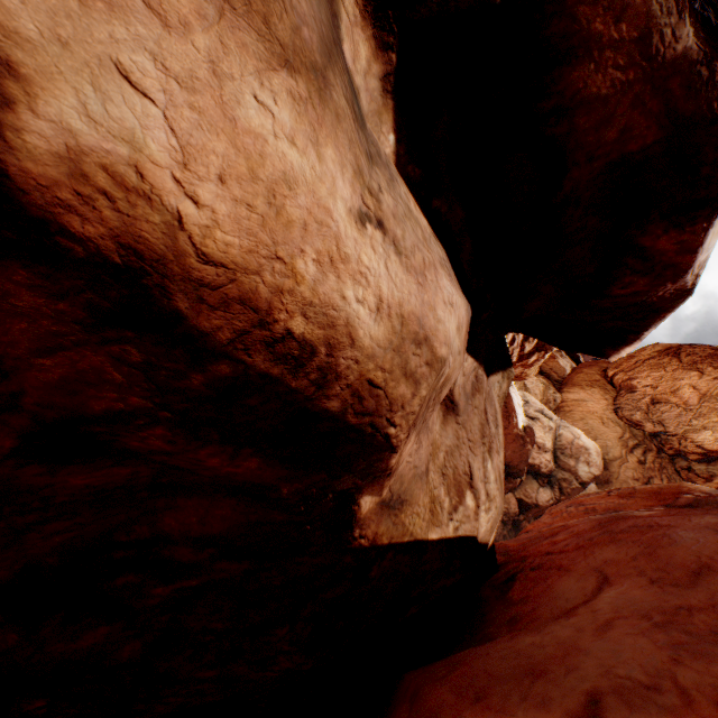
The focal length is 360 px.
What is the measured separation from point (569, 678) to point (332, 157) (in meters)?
2.74

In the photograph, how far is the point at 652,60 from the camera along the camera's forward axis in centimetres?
240

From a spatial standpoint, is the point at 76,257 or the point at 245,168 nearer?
the point at 76,257

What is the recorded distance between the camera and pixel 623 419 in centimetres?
3547

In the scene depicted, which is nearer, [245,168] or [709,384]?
[245,168]

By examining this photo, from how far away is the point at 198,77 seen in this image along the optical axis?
1.03 meters

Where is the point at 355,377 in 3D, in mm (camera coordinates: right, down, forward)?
(-19, 88, 1699)

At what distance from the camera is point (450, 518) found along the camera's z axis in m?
3.76

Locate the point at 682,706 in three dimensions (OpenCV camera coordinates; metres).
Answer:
(1.38, 1.48, 1.53)

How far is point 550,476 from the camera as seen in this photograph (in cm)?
3177

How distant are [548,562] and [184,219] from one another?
5689 millimetres

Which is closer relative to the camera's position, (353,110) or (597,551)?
(353,110)

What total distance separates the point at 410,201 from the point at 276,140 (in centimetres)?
129

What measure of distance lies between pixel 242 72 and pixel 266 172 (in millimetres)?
274

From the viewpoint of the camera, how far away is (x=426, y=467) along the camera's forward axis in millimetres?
3301

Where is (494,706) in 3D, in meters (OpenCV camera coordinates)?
(0.65, 1.67, 1.73)

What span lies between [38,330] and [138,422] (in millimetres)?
488

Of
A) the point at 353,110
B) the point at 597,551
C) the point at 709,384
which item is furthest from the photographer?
the point at 709,384

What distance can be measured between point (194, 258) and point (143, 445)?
3.13 feet

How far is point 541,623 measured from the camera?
10.2 feet

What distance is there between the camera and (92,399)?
1.33 metres

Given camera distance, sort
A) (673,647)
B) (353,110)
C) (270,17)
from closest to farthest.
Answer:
(270,17) → (353,110) → (673,647)

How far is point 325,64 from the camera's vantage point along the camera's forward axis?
138cm
